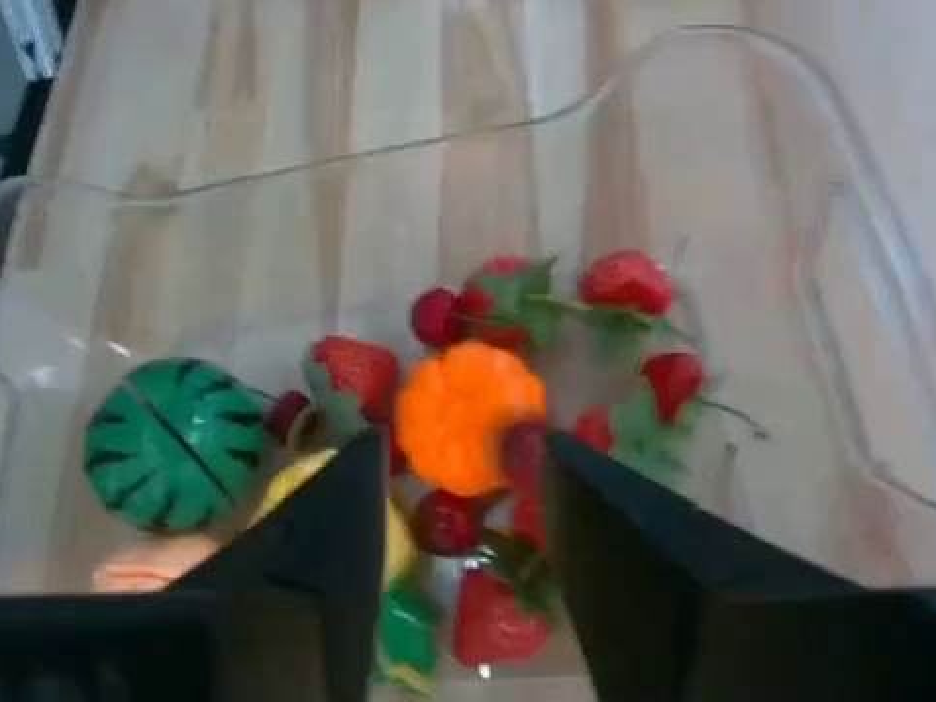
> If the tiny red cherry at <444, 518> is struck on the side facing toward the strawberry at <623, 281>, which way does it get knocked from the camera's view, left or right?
left
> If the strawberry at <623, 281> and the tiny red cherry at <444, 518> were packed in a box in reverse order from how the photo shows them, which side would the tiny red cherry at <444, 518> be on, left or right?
right
